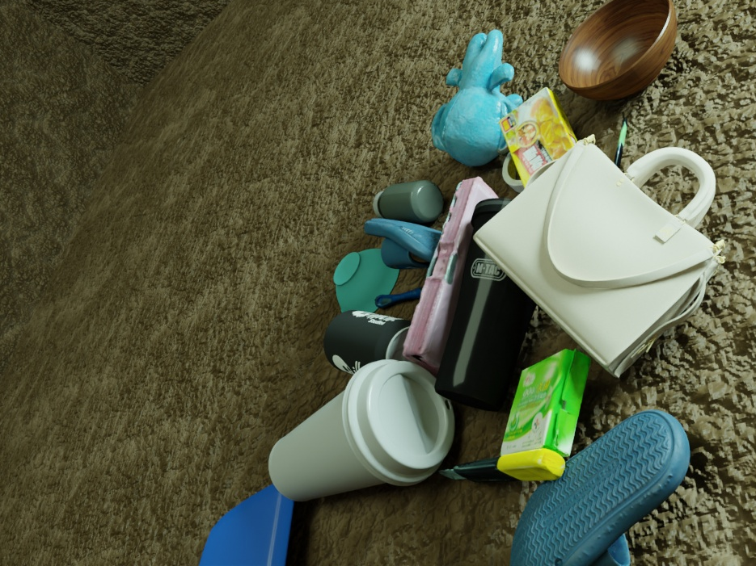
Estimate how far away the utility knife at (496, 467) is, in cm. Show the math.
Edge pixels: (440, 471), (565, 468)
Actual size parallel to the image plane ≈ 11.5 cm
Size in pixels = √((565 − 440)² + (471 − 468)²) = 125 px
Focal length ≈ 740 px
Depth = focal length × actual size ÷ size in pixels = 740 × 11.5 ÷ 125 = 68.1 cm
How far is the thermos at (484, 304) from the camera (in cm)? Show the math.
Edge pixels: (508, 200), (461, 404)
Actual size parallel to the image plane ≈ 22.2 cm
Size in pixels = √((508 − 461)² + (404 − 200)²) = 209 px
Depth = focal length × actual size ÷ size in pixels = 740 × 22.2 ÷ 209 = 78.6 cm
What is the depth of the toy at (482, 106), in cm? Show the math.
Edge pixels: (500, 30), (453, 159)
Actual size parallel to the image plane ≈ 18.6 cm
Size in pixels = √((500 − 453)² + (159 − 30)²) = 137 px
Depth = focal length × actual size ÷ size in pixels = 740 × 18.6 ÷ 137 = 100.5 cm
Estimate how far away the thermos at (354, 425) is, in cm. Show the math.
Edge pixels: (290, 499), (431, 375)
Actual size parallel to the image plane ≈ 20.7 cm
Size in pixels = √((431 − 290)² + (499 − 375)²) = 188 px
Depth = focal length × actual size ÷ size in pixels = 740 × 20.7 ÷ 188 = 81.5 cm
